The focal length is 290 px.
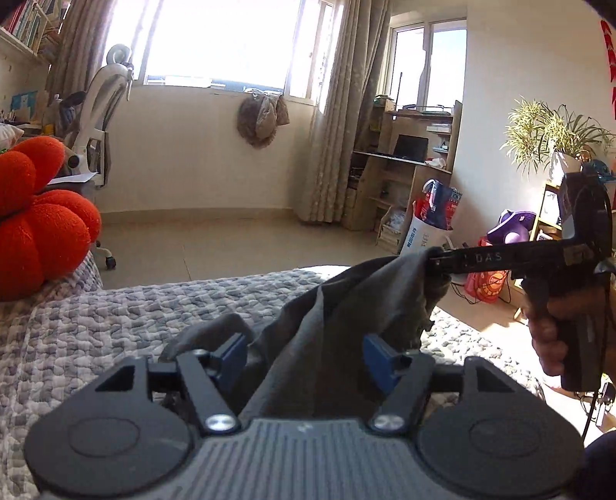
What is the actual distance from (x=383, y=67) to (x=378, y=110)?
477mm

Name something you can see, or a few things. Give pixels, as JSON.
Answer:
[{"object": "dark grey garment", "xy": [335, 315]}]

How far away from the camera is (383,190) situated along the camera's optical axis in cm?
252.0

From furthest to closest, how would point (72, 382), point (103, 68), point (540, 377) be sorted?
point (103, 68) → point (540, 377) → point (72, 382)

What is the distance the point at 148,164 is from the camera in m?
1.795

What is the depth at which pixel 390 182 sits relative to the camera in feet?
8.013

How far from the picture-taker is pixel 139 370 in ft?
0.253

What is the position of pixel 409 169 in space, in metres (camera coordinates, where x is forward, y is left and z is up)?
(2.167, -0.871, 0.840)

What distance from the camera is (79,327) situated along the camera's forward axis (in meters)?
0.269

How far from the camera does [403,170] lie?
221.7cm

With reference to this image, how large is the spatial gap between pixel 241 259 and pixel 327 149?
1.222 m

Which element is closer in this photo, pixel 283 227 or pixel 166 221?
pixel 166 221

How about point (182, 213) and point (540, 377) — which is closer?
point (540, 377)

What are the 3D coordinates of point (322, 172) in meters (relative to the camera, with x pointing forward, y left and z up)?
(2.249, -0.146, 0.798)

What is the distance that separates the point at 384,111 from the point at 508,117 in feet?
4.157

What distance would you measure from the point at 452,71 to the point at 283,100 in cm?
146.0

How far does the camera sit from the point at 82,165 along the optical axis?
83.4 centimetres

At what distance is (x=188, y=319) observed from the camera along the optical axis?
34.8 cm
